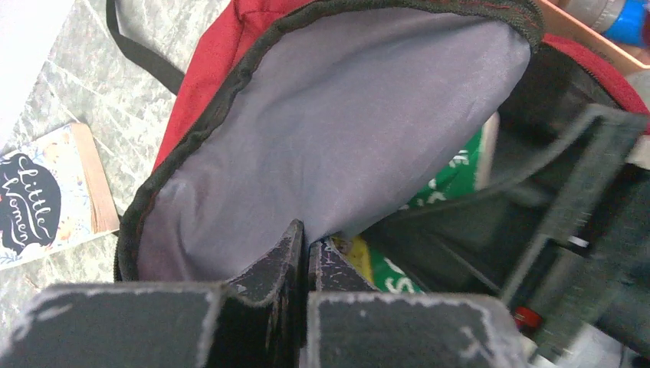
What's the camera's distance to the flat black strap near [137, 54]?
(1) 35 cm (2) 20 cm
1

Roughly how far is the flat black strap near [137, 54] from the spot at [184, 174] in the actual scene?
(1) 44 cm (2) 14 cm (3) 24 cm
3

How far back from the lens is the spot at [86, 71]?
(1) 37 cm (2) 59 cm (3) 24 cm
1

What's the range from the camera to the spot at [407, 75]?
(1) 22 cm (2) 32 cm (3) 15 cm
3

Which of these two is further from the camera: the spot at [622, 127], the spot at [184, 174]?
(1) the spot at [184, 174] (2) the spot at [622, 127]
1

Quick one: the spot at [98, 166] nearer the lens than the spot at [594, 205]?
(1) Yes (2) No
2

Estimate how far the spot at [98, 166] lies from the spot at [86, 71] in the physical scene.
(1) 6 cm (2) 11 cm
2

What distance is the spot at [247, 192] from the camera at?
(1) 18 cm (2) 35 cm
1

